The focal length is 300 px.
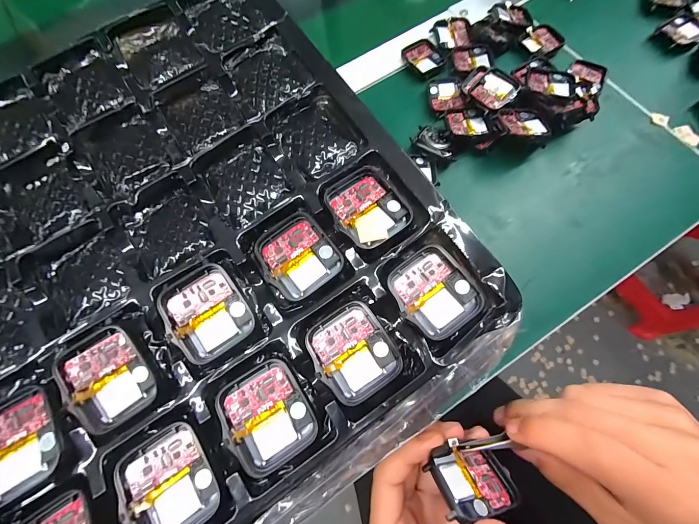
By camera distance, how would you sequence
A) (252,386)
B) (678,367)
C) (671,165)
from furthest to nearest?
(678,367) → (671,165) → (252,386)

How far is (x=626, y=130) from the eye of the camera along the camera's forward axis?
0.296m

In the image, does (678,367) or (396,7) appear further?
(396,7)

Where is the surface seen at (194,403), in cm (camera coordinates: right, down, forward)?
(-7.3, 6.6, 14.0)

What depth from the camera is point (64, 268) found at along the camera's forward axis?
0.553 feet

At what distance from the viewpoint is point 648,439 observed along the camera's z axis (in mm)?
150

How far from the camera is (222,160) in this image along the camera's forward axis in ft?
0.588

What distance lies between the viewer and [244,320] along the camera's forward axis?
0.497 feet

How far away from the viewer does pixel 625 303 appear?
0.948 m

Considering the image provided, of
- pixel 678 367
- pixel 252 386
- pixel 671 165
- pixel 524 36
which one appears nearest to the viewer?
pixel 252 386

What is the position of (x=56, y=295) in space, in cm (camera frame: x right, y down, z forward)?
(-16.1, 1.8, 16.4)

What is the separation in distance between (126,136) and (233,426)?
18.3cm

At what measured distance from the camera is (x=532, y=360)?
91.2cm

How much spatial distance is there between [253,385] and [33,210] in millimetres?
165

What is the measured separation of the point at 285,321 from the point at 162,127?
0.147 metres

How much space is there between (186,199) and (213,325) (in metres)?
0.078

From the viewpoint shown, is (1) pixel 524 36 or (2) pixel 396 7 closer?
(1) pixel 524 36

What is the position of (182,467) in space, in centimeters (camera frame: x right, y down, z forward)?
(-7.6, 9.3, 13.5)

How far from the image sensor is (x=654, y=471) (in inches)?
5.49

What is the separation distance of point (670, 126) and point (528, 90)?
156mm

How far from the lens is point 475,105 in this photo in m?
0.285

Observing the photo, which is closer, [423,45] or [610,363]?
[423,45]

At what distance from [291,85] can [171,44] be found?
9.4 cm
